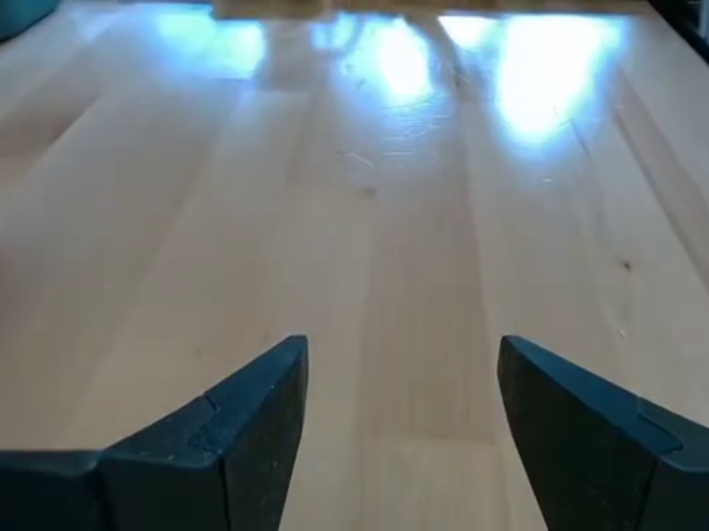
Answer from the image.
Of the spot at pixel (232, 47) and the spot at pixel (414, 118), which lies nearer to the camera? spot at pixel (414, 118)
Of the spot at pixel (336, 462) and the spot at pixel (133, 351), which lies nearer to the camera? spot at pixel (336, 462)
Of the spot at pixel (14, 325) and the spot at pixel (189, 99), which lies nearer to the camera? spot at pixel (14, 325)
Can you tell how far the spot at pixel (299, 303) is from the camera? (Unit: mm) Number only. 190
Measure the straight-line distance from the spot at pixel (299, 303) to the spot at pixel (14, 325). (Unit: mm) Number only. 110
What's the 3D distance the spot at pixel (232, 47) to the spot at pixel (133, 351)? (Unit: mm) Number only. 276
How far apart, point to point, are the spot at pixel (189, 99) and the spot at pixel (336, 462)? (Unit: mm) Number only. 255
